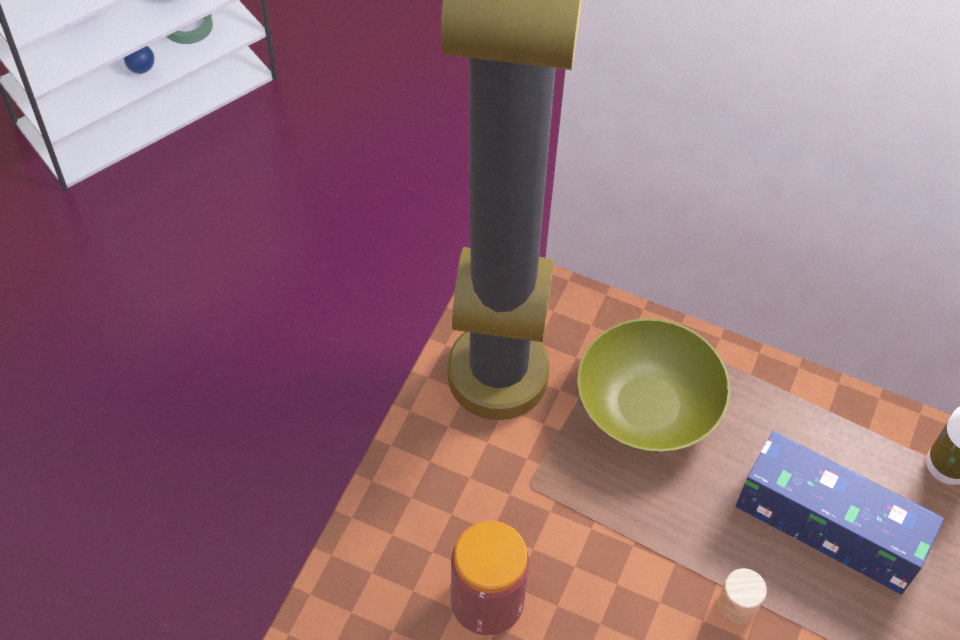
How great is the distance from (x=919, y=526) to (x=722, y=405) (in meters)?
0.251

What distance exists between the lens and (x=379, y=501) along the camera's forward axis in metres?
1.590

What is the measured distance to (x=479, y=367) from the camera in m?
1.610

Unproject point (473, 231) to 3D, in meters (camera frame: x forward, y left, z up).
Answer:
(1.368, 0.006, 0.085)

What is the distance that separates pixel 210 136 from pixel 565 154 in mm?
1115

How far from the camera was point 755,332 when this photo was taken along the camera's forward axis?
2221mm

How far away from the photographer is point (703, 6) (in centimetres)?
173.0

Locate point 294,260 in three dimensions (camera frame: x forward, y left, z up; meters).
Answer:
(2.778, 0.363, 0.117)

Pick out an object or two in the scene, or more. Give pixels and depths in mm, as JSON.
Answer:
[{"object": "jar", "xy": [489, 577], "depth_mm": 1405}, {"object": "cylinder", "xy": [742, 596], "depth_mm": 1487}]

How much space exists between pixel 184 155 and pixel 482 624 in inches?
66.54

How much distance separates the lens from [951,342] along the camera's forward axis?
6.685 feet

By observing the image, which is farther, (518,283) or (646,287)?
(646,287)

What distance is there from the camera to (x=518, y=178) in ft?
4.055

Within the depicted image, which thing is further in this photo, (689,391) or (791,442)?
(689,391)

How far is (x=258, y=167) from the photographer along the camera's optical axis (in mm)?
2899

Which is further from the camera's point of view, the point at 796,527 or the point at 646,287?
the point at 646,287

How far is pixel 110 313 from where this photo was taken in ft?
8.869

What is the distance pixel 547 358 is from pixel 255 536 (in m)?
0.992
